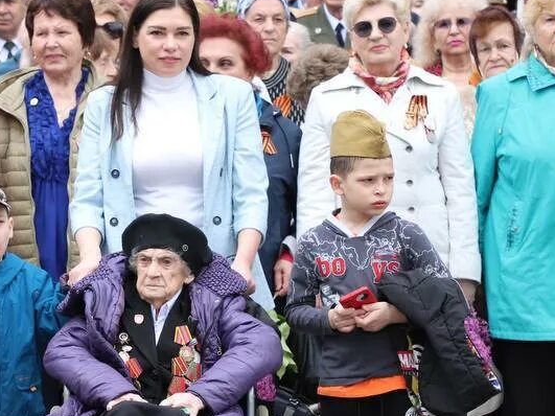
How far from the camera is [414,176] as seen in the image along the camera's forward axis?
9123mm

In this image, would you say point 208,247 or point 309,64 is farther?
point 309,64

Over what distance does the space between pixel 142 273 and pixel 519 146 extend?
95.3 inches

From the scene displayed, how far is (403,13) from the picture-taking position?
364 inches

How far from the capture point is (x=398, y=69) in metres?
9.29

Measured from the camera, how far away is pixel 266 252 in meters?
9.41

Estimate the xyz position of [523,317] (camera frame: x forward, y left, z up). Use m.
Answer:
(9.24, -1.05, -0.47)

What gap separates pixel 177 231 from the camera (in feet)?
24.6

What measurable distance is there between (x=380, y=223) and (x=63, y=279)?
1476 millimetres

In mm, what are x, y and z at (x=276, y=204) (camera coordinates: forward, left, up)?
(9577, 5, 16)

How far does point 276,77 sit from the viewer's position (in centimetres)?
1079

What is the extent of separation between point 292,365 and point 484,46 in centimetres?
230

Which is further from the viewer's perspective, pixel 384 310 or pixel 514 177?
pixel 514 177

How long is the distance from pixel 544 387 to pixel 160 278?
252cm

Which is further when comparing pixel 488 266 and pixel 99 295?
pixel 488 266

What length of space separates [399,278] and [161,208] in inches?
48.7

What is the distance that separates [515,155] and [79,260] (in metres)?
1.98

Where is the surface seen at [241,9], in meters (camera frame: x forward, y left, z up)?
(11.57, 0.19, 1.07)

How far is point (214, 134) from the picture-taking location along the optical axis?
8.44 m

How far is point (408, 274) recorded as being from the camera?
7601 millimetres

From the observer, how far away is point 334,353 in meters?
7.67
